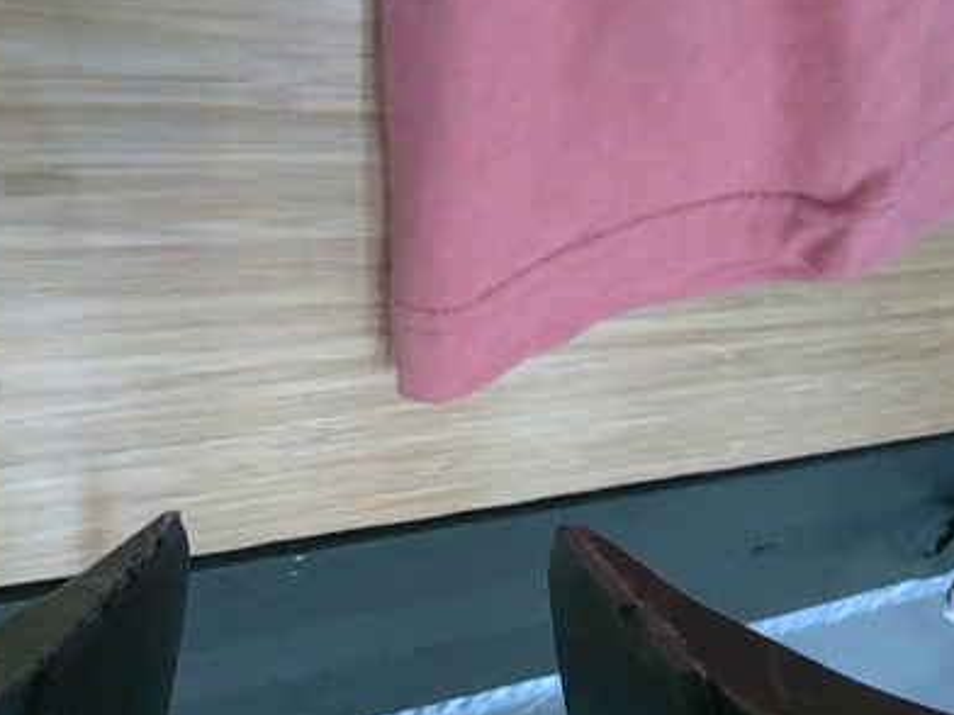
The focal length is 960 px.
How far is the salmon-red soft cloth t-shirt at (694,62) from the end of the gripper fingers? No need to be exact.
About 124 mm
